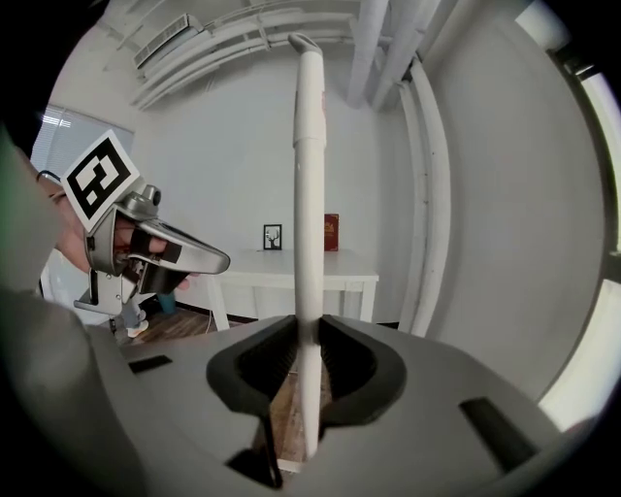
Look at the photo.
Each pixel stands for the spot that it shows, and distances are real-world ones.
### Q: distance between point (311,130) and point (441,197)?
Somewhere around 0.761 metres.

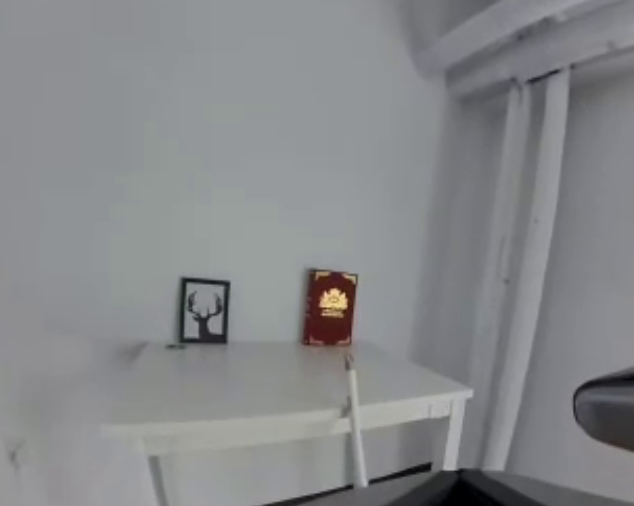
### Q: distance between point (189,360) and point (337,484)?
Somewhere around 0.859 metres.

